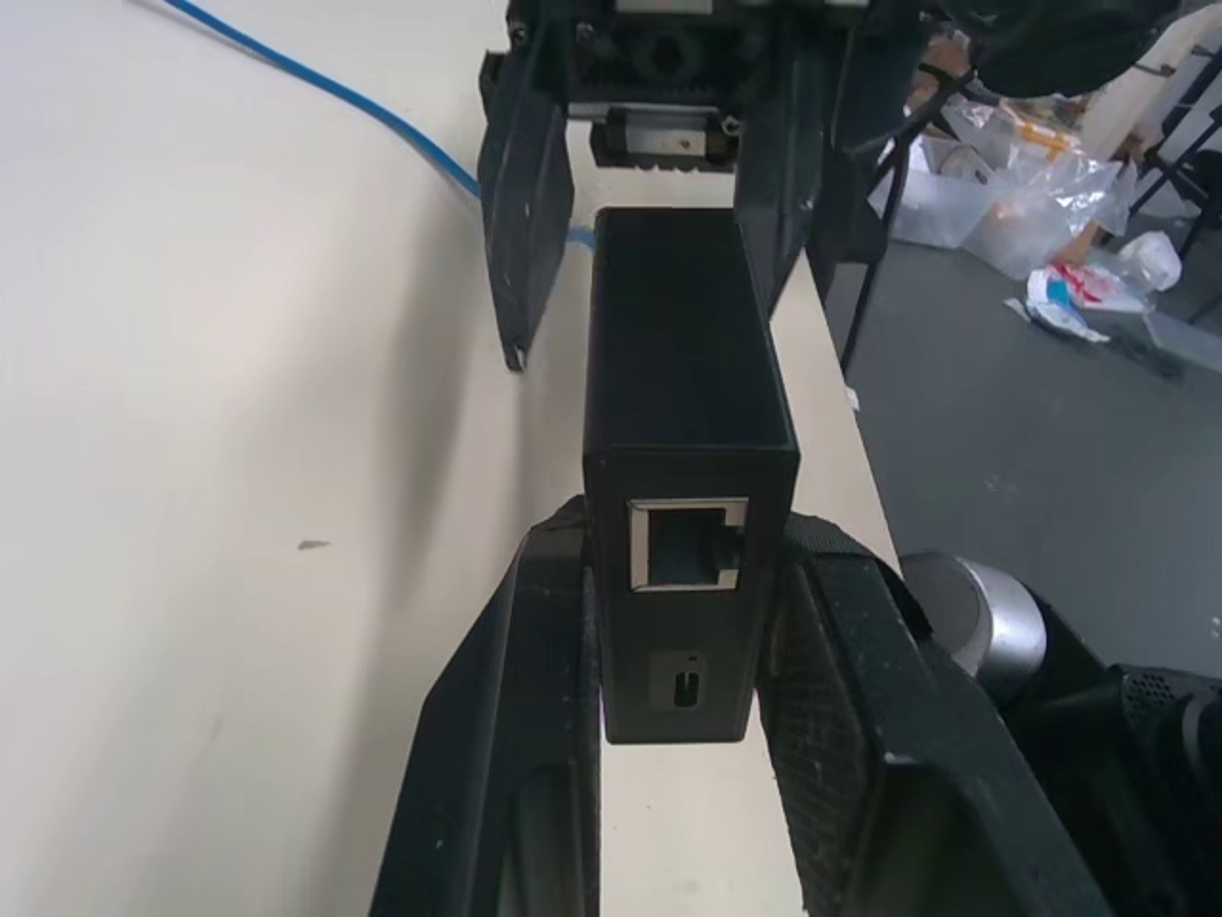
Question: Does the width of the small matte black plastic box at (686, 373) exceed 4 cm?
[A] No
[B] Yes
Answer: [A]

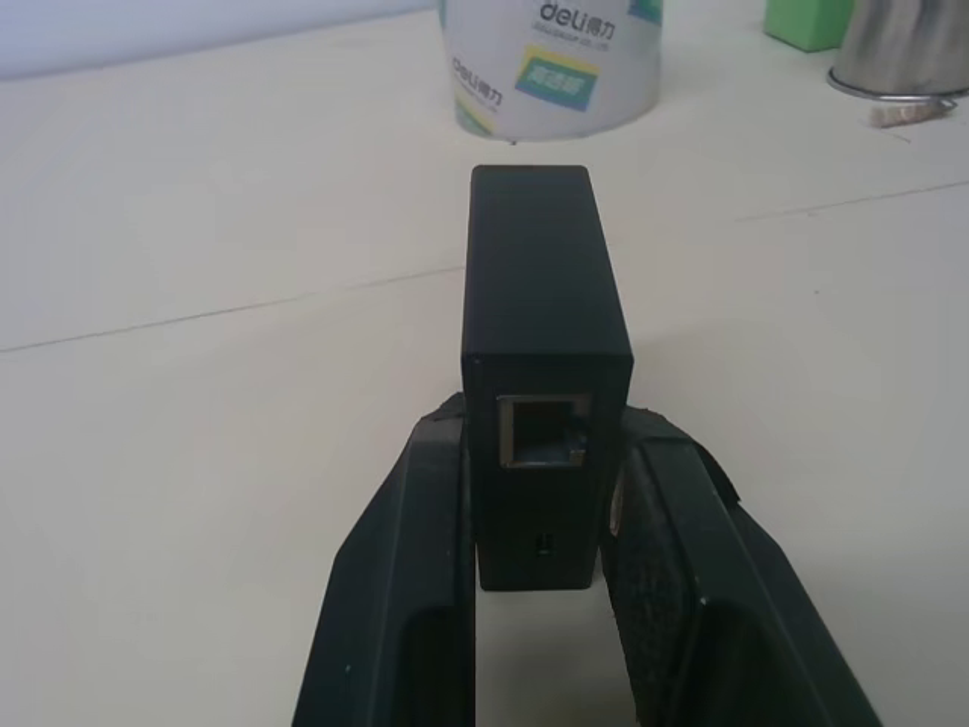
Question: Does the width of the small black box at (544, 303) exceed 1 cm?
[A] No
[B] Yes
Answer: [B]

